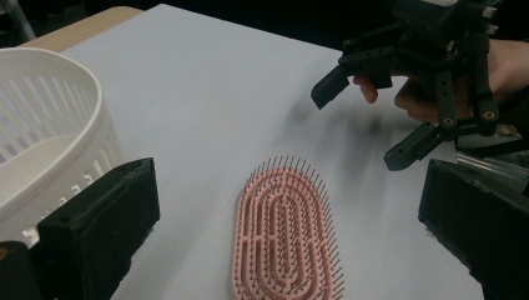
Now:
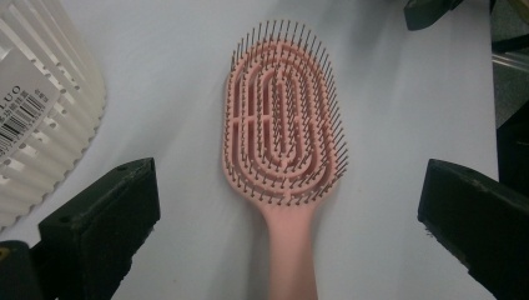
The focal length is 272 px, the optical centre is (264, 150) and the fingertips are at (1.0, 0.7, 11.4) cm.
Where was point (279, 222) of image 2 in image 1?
out of view
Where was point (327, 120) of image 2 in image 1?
[325, 242]
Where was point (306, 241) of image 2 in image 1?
out of view
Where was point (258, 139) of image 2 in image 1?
[265, 259]
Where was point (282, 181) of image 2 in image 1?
out of view
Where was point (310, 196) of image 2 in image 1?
out of view
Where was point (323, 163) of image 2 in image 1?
[322, 285]
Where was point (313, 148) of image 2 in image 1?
[313, 271]
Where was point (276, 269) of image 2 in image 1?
out of view
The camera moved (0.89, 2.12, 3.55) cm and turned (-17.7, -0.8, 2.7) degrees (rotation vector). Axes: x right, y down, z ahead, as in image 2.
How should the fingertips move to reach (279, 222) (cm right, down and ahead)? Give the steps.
Same point in image 1: out of view, so can't triangulate
Depth ≈ 13.6 cm
Right of the camera = (x − centre x) × depth / focal length = (279 − 264) × 13.6 / 272 = 0.8 cm
Down from the camera = (y − centre y) × depth / focal length = (222 − 150) × 13.6 / 272 = 3.6 cm
From the fingertips = (right, down, depth) − fingertips = (0.8, 3.6, 13.6) − (1.0, 0.7, 11.4) = (-0.2, 2.9, 2.2) cm
Would closing now pinch that exact spot? no
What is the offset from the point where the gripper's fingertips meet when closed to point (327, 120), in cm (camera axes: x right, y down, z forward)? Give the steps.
Same point in image 1: (325, 242)
Lens distortion: small
Corrected for the turn = (325, 242) rotated by (17.7, 0.8, -2.7) degrees = (328, 152)
Shift in y = 152 − 120 = 32 px
Pixels from centre = 152 − 150 = 2 px
Depth = (focal length × move down − pixels from centre × move ahead) / shift = (272 × 2.12 − 2 × 3.55) / 32 = (576.64 − 7.1) / 32 = 569.54 / 32 = 17.8 cm
Right of the camera = (x − centre x) × depth / focal length = (327 − 264) × 17.8 / 272 = 4.1 cm
Down from the camera = (y − centre y) × depth / focal length = (120 − 150) × 17.8 / 272 = -2.0 cm
From the fingertips = (right, down, depth) − fingertips = (4.1, -2.0, 17.8) − (1.0, 0.7, 11.4) = (3.1, -2.7, 6.4) cm
Would closing now pinch that exact spot? no
